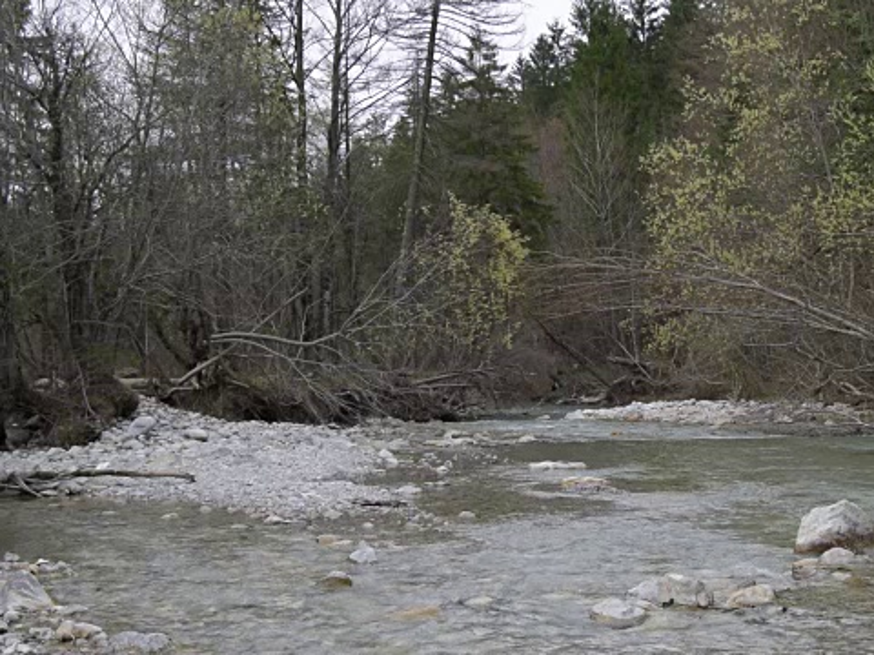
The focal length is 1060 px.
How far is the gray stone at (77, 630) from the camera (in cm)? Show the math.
Endpoints: (55, 632), (104, 632)
Real size ≈ 18.0 cm
Apparent size = 104 - 55 = 49 px
Distance = focal length · real size / apparent size = 1060 · 18.0 / 49 = 389.4 cm
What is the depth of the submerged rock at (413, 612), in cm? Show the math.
Endpoints: (392, 616), (440, 610)
Real size ≈ 19.9 cm
Apparent size = √((440 - 392)² + (616 - 610)²) = 48 px
Distance = focal length · real size / apparent size = 1060 · 19.9 / 48 = 439.5 cm
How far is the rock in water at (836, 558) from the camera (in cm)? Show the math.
Endpoints: (819, 557), (858, 557)
Real size ≈ 19.6 cm
Apparent size = 858 - 819 = 39 px
Distance = focal length · real size / apparent size = 1060 · 19.6 / 39 = 532.7 cm
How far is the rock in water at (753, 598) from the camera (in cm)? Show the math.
Endpoints: (724, 603), (776, 595)
Real size ≈ 22.5 cm
Apparent size = √((776 - 724)² + (603 - 595)²) = 53 px
Distance = focal length · real size / apparent size = 1060 · 22.5 / 53 = 450.0 cm
